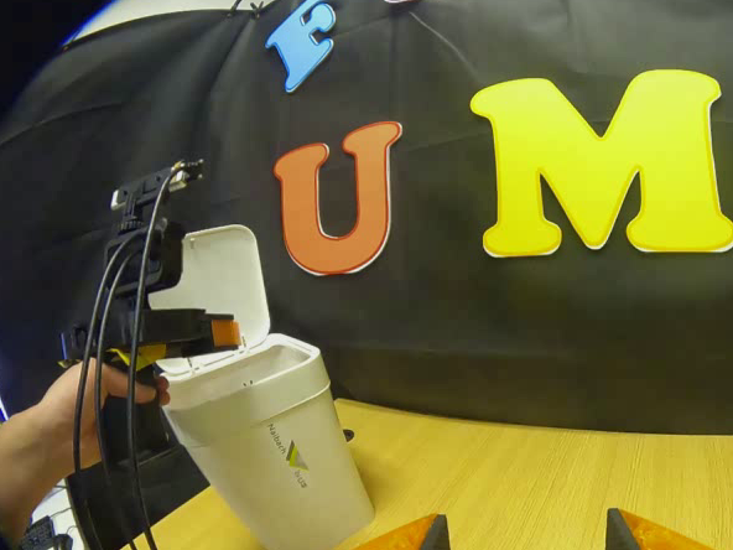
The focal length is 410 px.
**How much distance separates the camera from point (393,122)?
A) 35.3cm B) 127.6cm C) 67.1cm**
C) 67.1cm

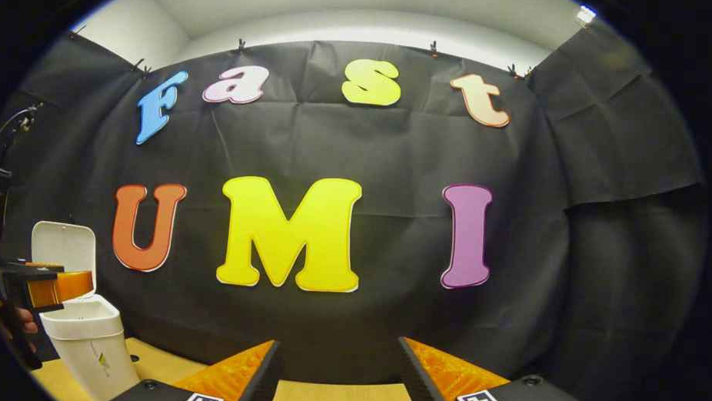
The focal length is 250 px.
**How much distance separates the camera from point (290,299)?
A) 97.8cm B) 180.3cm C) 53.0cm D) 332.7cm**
C) 53.0cm

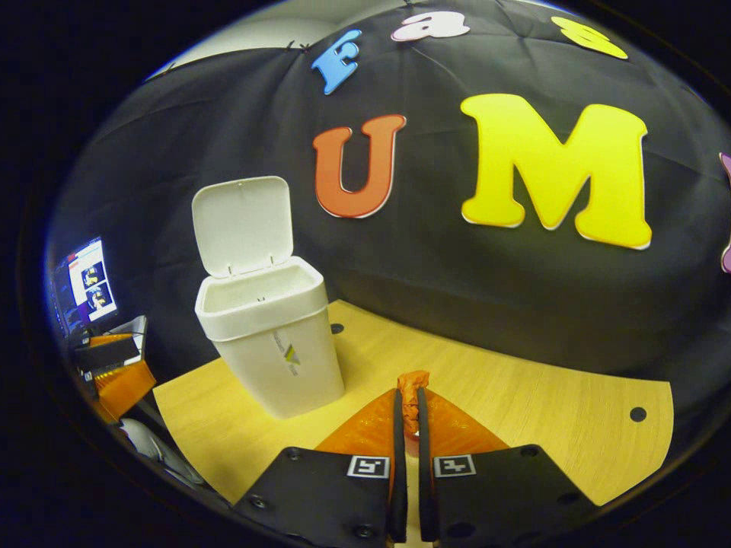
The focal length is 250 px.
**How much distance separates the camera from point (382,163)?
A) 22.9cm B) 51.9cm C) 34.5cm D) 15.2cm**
B) 51.9cm

